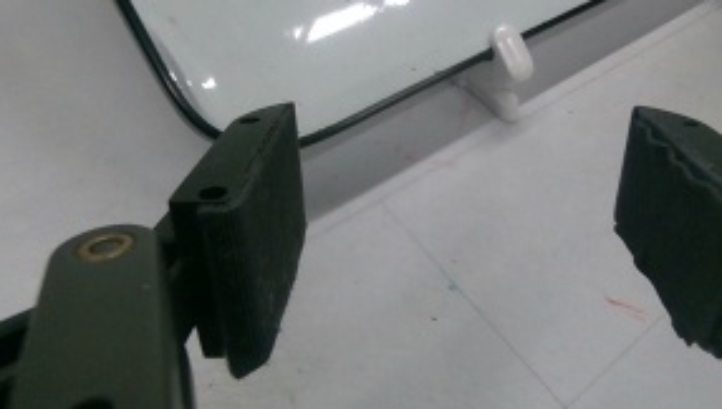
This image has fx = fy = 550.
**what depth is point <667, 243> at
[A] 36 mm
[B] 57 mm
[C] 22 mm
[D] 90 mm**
[D]

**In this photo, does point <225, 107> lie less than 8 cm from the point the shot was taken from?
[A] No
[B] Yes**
[A]

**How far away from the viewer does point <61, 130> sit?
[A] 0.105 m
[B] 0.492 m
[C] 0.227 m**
[C]

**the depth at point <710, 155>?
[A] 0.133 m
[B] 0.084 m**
[B]

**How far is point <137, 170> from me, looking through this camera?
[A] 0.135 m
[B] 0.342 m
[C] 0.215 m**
[C]

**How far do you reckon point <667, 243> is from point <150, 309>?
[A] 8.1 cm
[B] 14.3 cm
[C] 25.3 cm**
[A]

